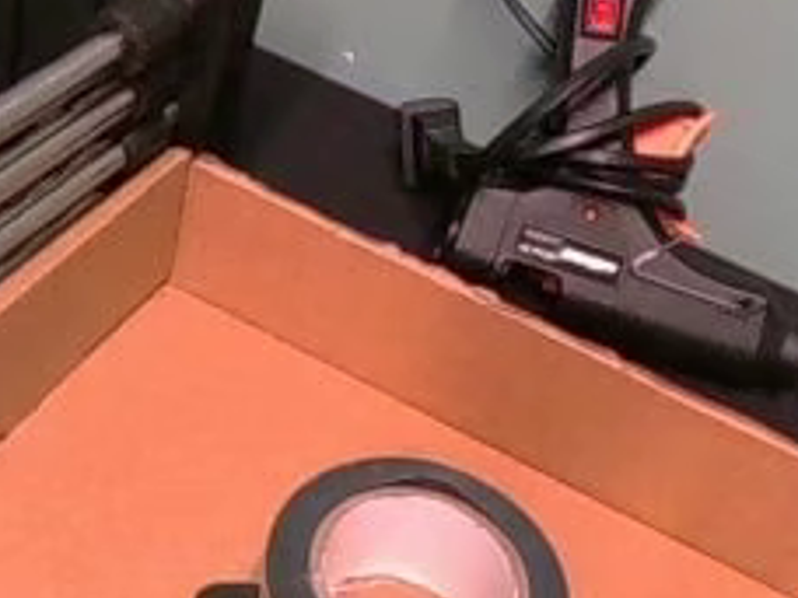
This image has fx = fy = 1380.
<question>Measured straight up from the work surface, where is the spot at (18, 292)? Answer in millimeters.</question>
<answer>44 millimetres</answer>
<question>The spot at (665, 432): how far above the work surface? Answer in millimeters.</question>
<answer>29 millimetres</answer>
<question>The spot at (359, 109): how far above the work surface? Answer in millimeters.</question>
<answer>0 millimetres</answer>
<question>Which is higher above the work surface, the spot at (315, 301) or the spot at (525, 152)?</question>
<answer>The spot at (525, 152)</answer>
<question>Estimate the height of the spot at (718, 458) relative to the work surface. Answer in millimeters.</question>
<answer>29 millimetres</answer>
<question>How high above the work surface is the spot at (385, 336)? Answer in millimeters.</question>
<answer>18 millimetres</answer>
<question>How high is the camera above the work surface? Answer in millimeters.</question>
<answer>242 millimetres</answer>
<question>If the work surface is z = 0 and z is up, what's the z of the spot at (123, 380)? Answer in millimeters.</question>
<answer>0 millimetres</answer>
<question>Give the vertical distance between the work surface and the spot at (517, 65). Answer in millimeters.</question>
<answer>33 millimetres</answer>
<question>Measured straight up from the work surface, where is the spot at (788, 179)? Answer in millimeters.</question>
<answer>35 millimetres</answer>
